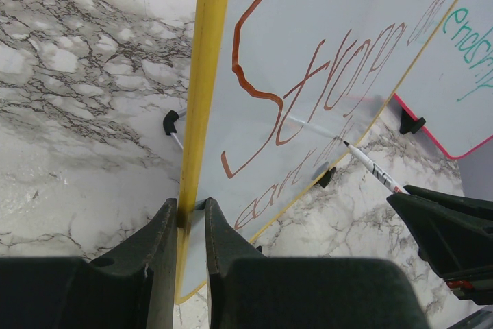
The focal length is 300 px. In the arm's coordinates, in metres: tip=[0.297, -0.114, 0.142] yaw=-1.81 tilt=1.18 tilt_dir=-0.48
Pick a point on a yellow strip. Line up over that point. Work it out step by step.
Yellow strip: pixel (190, 175)
Spot straight below the gripper: (121, 221)
Error right in the image ≈ -0.017 m (measured parallel to the ground, though from here the point appears right of the landing spot)
Error up in the image ≈ 0.008 m
Image right, in the arm's axes = (cos(yaw), sin(yaw)) = (cos(-1.81), sin(-1.81)) = (-0.237, -0.972)
Image up, in the arm's axes = (-sin(yaw), cos(yaw)) = (0.972, -0.237)
Move = error right * image right + error up * image up = -0.017 * (-0.237, -0.972) + 0.008 * (0.972, -0.237) = (0.012, 0.015) m
Goal = tip + move = (0.297, -0.114) + (0.012, 0.015) = (0.309, -0.099) m
Length of the move = sqrt(0.012^2 + 0.015^2) = 0.019 m
Lined up before moving (within 0.02 m)? 0.019 < 0.02, so yes
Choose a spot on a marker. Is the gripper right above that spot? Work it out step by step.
Marker: pixel (389, 183)
Spot straight below the gripper: (121, 221)
Error right in the image ≈ 0.235 m
Error up in the image ≈ 0.038 m
Image right, in the arm's axes = (cos(yaw), sin(yaw)) = (cos(-1.81), sin(-1.81)) = (-0.237, -0.972)
Image up, in the arm's axes = (-sin(yaw), cos(yaw)) = (0.972, -0.237)
Move = error right * image right + error up * image up = 0.235 * (-0.237, -0.972) + 0.038 * (0.972, -0.237) = (-0.019, -0.237) m
Goal = tip + move = (0.297, -0.114) + (-0.019, -0.237) = (0.278, -0.351) m
Length of the move = sqrt((-0.019)^2 + (-0.237)^2) = 0.238 m
Lined up (within 0.02 m)? 0.238 >= 0.02, so no
